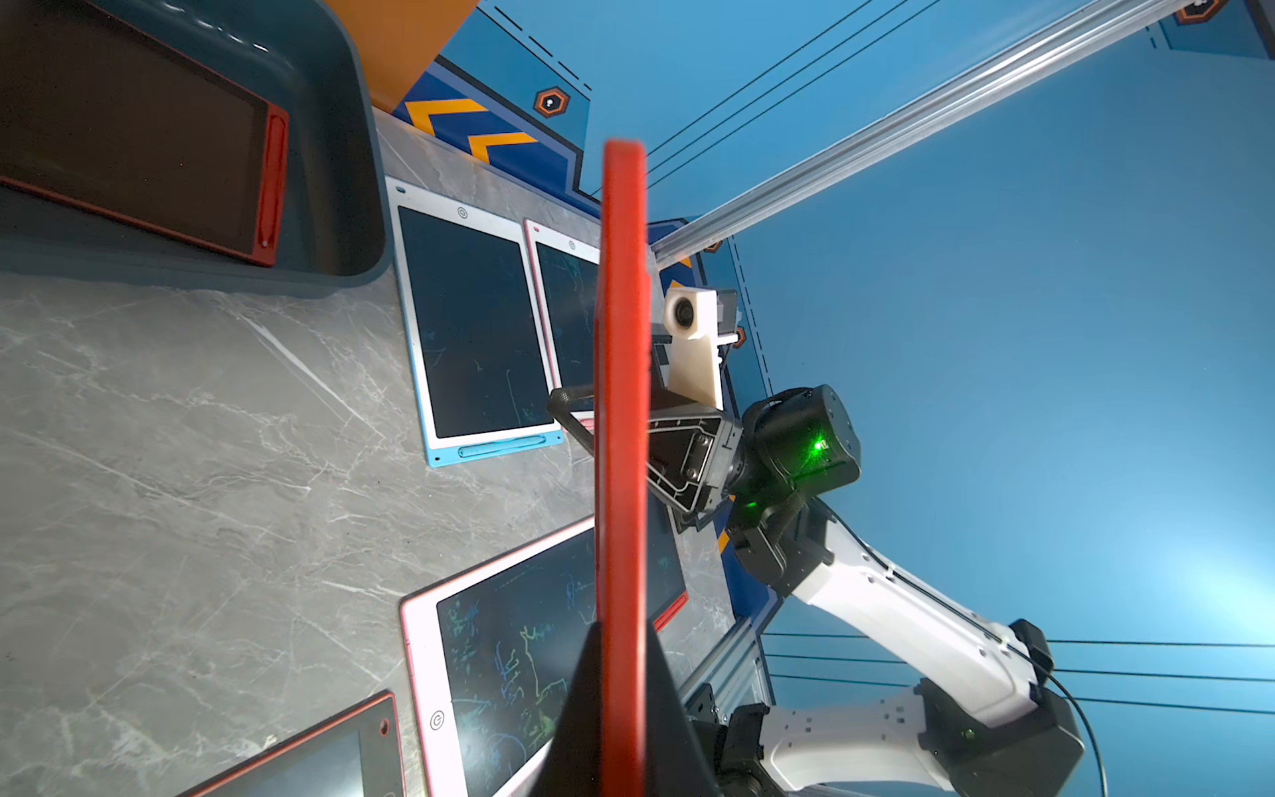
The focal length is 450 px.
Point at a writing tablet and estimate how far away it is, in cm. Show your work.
Location: (475, 339)
Opposite edges: (453, 200), (496, 453)
Span in the image = √((496 − 453)² + (453 − 200)²) = 257 px
Real span ≈ 27.9 cm
Depth = focal length × real span ÷ span in the image = 450 × 27.9 ÷ 257 = 48.9 cm
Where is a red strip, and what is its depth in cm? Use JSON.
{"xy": [621, 344], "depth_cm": 5.6}
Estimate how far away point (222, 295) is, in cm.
32.5
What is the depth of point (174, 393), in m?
0.29
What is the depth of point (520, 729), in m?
0.43
